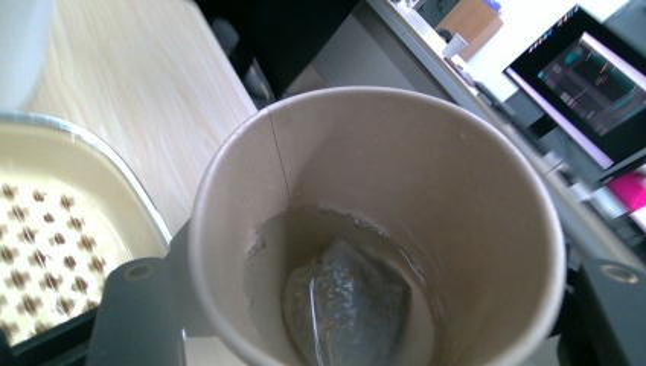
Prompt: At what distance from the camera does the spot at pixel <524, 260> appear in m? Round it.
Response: 0.08 metres

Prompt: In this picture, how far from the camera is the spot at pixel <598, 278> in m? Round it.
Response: 0.06 metres

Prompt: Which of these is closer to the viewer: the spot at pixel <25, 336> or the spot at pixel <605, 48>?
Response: the spot at pixel <25, 336>

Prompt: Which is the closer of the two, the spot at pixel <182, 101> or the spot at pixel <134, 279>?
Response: the spot at pixel <134, 279>

